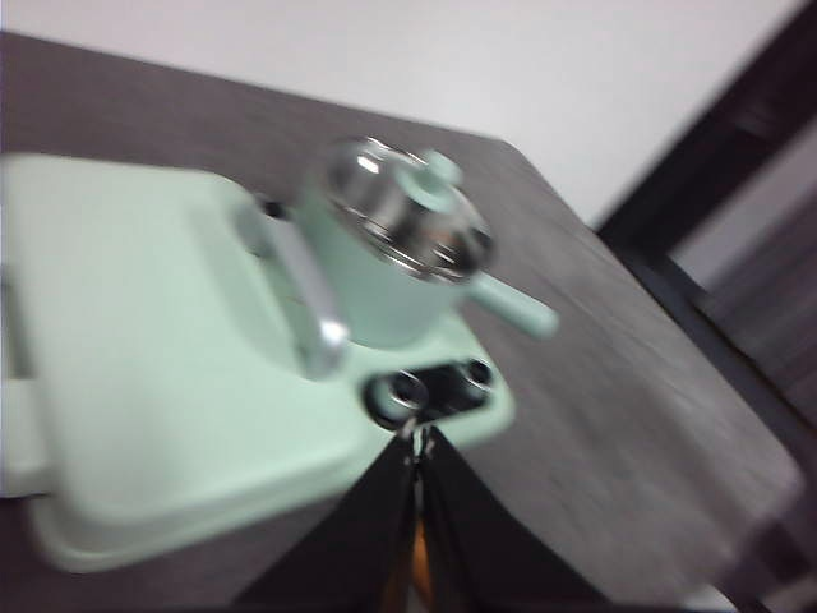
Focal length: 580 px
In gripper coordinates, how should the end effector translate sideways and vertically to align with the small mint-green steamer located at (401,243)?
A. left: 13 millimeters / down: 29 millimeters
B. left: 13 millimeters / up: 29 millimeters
A.
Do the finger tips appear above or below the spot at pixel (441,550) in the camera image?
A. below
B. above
B.
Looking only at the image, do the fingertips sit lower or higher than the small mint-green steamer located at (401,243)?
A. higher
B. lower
B.
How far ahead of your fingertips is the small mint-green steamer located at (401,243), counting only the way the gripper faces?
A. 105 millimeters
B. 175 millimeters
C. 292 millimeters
C.
